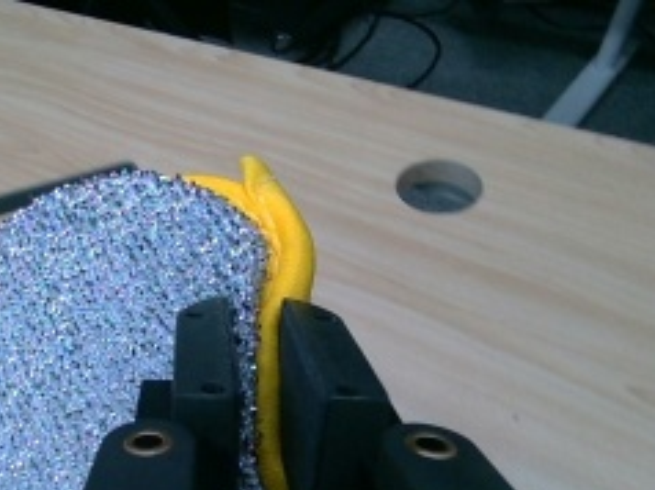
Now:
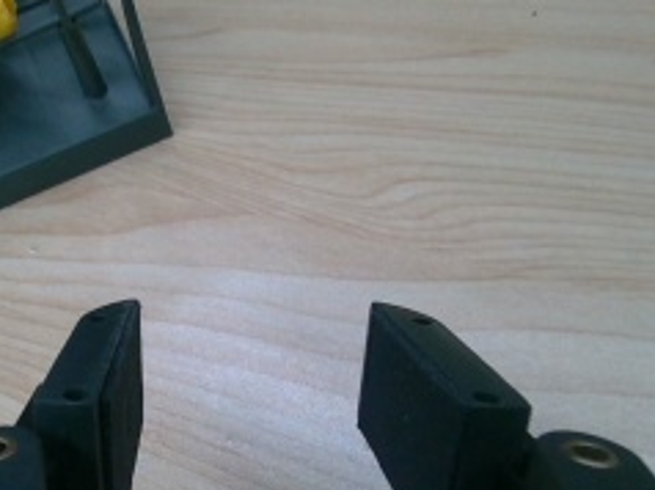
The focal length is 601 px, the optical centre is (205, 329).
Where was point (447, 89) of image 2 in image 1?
hidden
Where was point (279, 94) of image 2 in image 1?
hidden
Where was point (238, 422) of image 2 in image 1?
out of view
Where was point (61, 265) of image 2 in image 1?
out of view
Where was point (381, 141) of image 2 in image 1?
out of view
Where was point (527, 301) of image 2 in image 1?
out of view
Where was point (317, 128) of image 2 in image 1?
hidden
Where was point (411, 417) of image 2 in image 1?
on the gripper
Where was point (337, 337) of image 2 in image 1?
out of view
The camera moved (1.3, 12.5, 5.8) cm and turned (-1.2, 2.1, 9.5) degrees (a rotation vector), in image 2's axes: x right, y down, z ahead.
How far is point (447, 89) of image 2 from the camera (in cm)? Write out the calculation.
Same point in image 1: hidden, so can't triangulate
Estimated depth ≈ 20.3 cm
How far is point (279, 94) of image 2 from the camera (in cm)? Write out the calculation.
Same point in image 1: hidden, so can't triangulate
Estimated depth ≈ 22.1 cm
